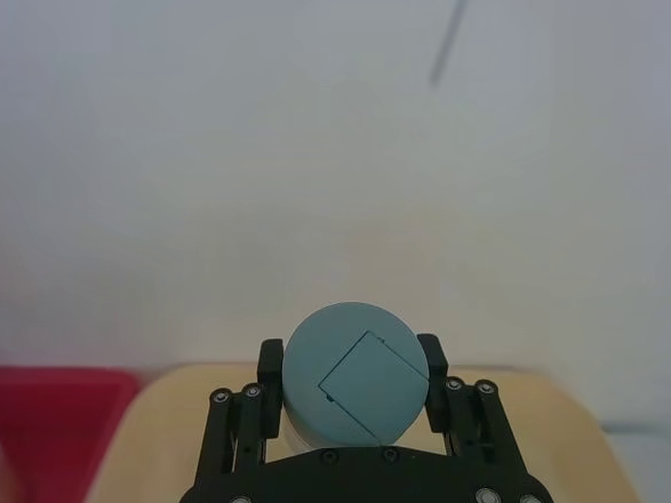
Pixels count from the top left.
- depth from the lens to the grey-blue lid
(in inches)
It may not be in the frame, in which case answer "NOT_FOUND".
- 5.7 in
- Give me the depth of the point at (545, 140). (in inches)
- 10.4 in
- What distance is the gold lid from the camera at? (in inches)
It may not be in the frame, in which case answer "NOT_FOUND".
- NOT_FOUND
